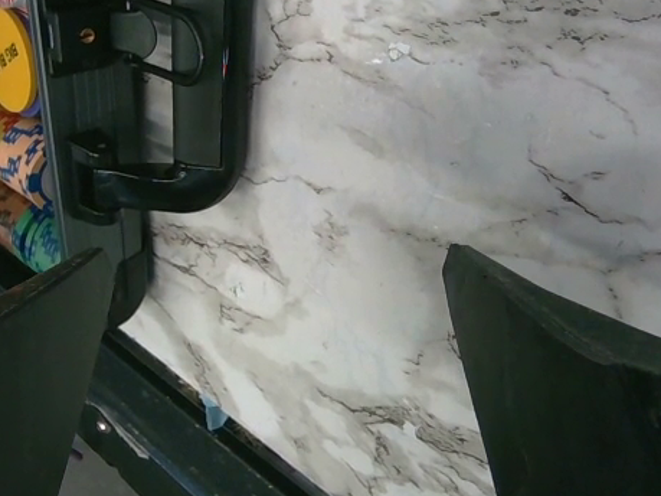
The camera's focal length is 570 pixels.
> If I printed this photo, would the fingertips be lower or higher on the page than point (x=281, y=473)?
higher
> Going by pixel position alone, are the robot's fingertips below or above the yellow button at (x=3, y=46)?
below
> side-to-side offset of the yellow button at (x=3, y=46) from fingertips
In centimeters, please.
13cm left
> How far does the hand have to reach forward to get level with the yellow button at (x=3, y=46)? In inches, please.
5in
